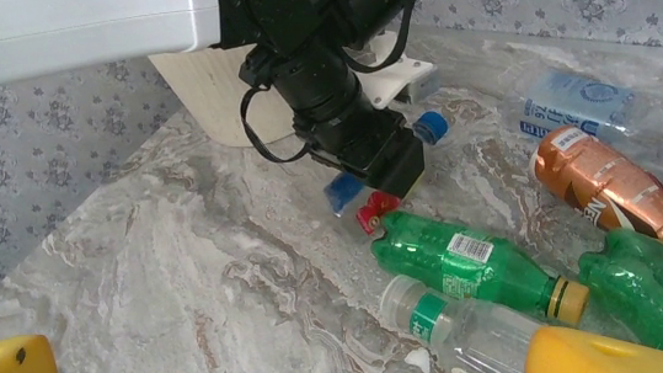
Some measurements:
If the gripper needs to reach the copper-orange bottle at x=619, y=196, does it go left or right from the camera's viewpoint? right
In a per-half count of items, which half's total, left or right, does the copper-orange bottle at x=619, y=196 not add to? left
